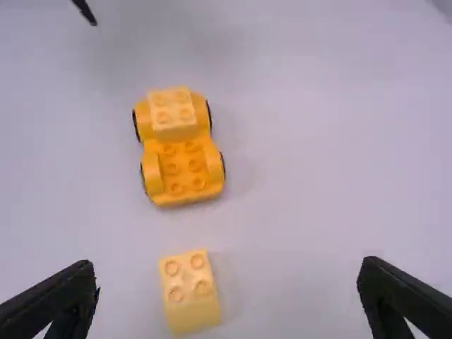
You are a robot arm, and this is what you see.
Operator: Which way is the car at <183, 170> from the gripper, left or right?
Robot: Left.
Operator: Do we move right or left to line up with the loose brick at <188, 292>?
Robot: Left.
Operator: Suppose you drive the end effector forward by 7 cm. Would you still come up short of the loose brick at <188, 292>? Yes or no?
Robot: No.
